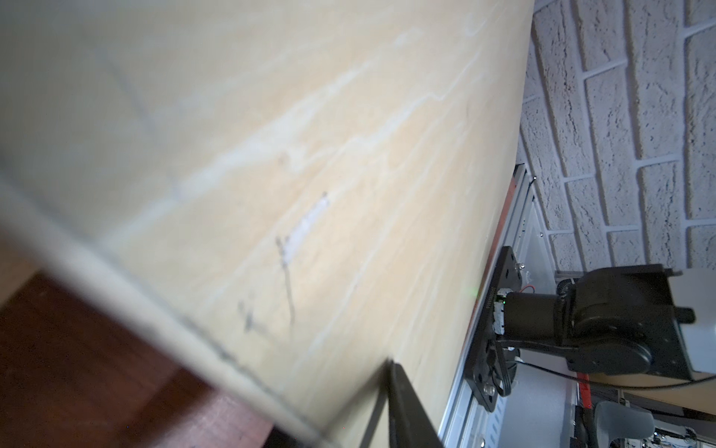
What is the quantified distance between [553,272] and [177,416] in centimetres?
68.3

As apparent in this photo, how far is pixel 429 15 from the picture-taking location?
7.2 centimetres

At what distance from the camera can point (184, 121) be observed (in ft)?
0.120

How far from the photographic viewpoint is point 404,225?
0.080 metres

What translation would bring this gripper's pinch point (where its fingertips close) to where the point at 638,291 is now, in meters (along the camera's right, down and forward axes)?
(0.248, -0.002, 0.121)

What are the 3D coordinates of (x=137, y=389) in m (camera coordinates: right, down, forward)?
(-0.076, 0.052, 0.088)

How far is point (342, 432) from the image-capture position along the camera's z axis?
0.069 meters

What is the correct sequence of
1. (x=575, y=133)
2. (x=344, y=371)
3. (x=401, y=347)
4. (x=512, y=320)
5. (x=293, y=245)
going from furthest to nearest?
(x=575, y=133) > (x=512, y=320) > (x=401, y=347) > (x=344, y=371) > (x=293, y=245)

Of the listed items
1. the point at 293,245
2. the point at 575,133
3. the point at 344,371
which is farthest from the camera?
the point at 575,133

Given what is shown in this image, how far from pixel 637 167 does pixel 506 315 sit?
0.325 meters

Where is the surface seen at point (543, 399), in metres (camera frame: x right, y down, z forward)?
(0.350, 0.287, 0.457)

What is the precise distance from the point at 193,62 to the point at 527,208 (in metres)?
0.531

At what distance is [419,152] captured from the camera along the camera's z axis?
0.081 metres

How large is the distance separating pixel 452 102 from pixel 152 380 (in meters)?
0.149

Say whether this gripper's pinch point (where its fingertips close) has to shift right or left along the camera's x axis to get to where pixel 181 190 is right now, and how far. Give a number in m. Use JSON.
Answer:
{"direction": "left", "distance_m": 0.026}

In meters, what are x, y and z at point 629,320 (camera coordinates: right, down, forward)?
(0.234, 0.070, 0.211)

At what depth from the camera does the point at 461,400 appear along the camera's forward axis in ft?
0.825

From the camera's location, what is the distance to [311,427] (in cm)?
6.1

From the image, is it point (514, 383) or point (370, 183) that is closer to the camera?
point (370, 183)

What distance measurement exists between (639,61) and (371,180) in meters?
0.489

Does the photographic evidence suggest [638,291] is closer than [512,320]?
Yes

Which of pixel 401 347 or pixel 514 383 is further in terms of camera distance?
pixel 514 383

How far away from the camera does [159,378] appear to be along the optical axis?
93 mm

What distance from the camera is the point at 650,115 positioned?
13.54 inches

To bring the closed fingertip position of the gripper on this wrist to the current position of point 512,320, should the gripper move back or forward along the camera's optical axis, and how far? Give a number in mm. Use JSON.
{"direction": "forward", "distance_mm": 193}

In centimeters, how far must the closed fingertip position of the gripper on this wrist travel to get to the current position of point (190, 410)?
6.7

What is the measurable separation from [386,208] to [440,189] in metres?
0.043
